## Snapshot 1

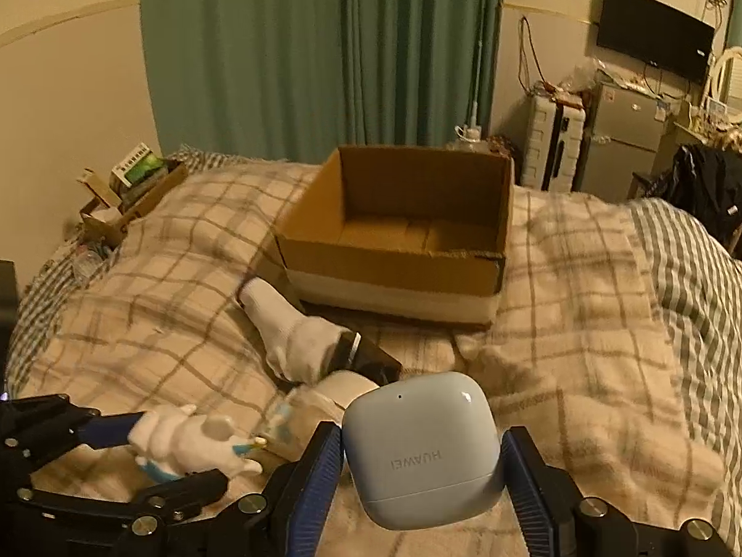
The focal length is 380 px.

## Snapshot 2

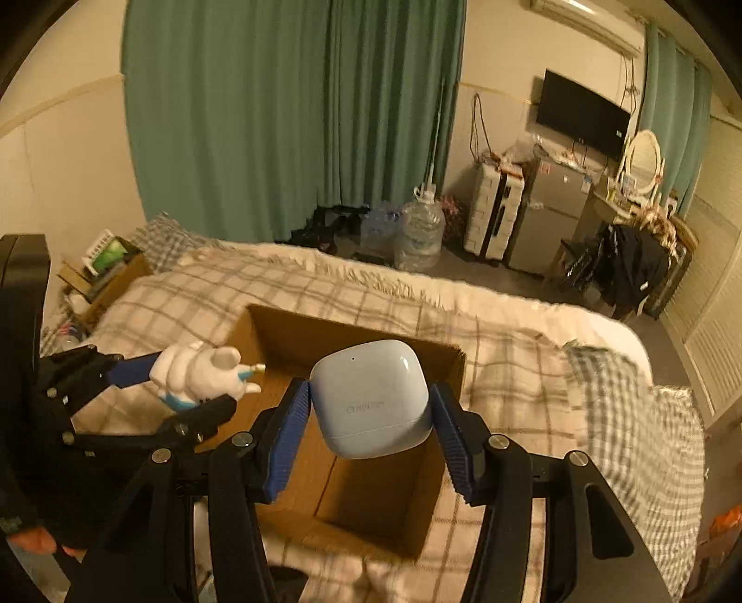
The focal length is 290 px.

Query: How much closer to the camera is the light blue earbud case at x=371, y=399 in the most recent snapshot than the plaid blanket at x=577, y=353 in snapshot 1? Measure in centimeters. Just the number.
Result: 20.4
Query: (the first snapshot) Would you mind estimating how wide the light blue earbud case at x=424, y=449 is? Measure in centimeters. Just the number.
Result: 4.5
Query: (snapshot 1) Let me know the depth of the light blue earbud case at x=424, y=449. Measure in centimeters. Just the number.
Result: 10.3
